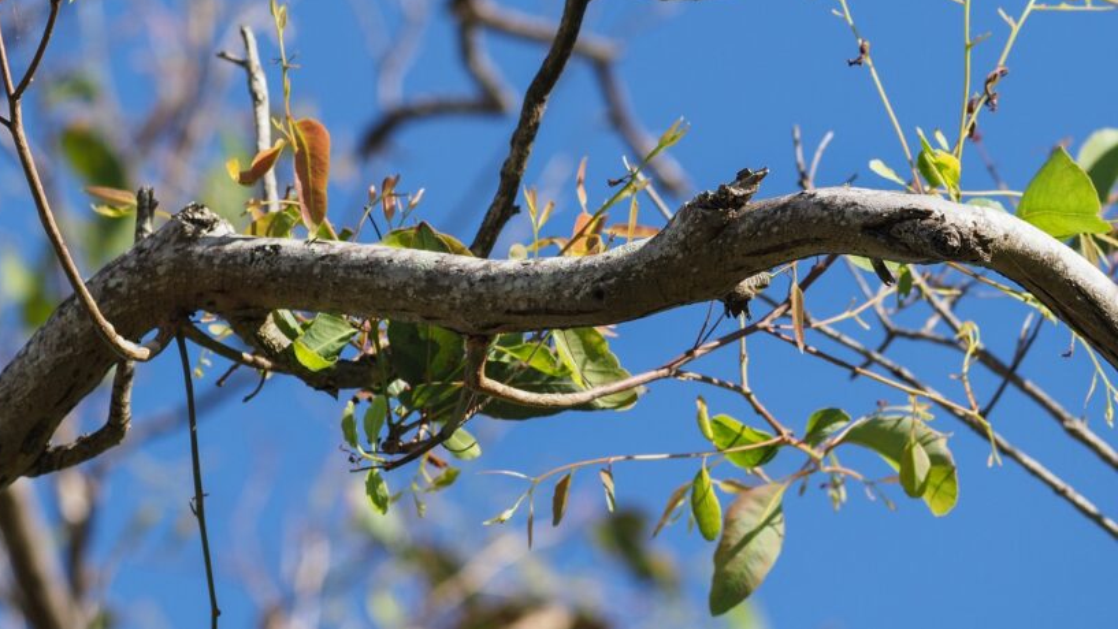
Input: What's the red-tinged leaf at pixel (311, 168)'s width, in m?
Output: 0.016 meters
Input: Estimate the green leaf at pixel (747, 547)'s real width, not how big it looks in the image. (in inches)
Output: 1.2 inches
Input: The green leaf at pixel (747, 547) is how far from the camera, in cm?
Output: 117.1 centimeters
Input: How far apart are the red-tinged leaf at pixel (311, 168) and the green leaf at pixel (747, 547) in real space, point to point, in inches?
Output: 11.6 inches
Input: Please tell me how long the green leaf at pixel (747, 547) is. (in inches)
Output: 2.8 inches
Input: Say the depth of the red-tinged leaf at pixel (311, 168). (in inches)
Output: 45.8 inches
